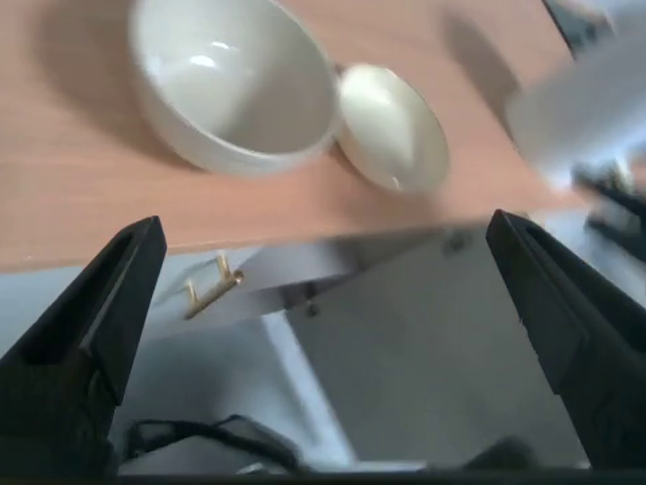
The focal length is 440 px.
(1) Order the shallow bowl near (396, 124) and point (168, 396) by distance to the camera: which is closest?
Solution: the shallow bowl near (396, 124)
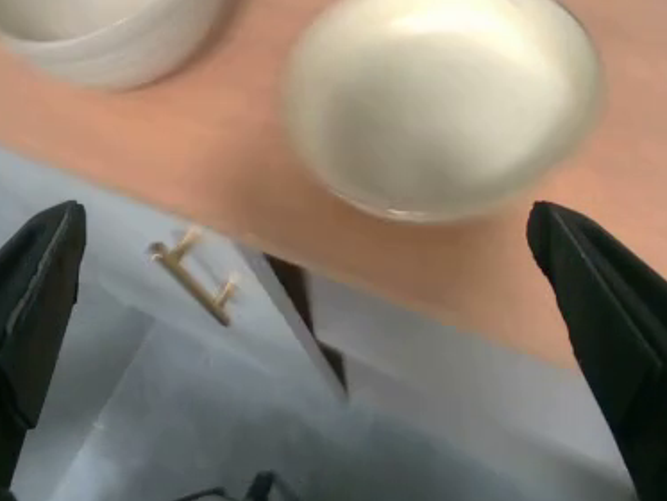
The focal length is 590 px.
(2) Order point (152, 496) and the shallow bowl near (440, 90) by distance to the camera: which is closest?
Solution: the shallow bowl near (440, 90)
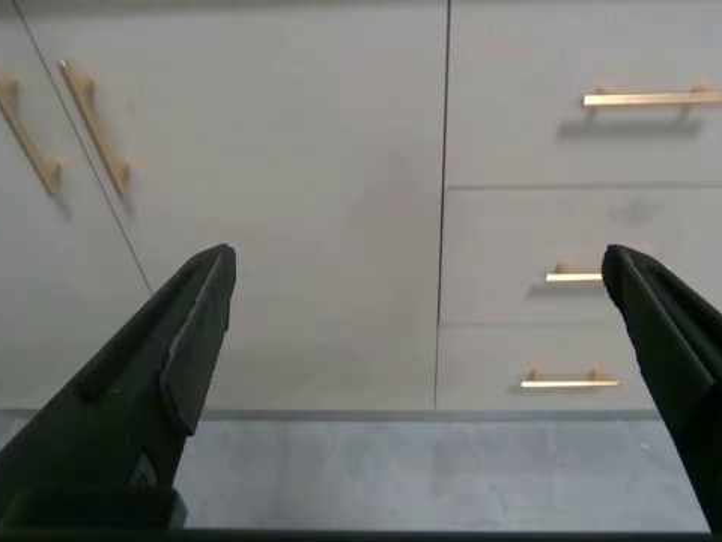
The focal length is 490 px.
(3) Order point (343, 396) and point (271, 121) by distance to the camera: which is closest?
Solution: point (271, 121)
